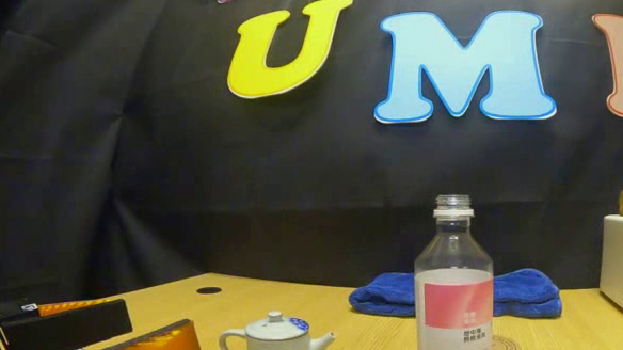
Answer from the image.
Q: depth check: the surface at <257, 14> vs the surface at <426, 349>, which is farther
A: the surface at <257, 14>
Q: In this picture, how far from the camera is the surface at <308, 52>?
A: 71.8 centimeters
Q: Which is the closer of the two, the surface at <497, 297> or the surface at <291, 4>?
A: the surface at <497, 297>
Q: From the surface at <426, 349>, how far is the surface at <257, 14>?
A: 94.5 centimeters
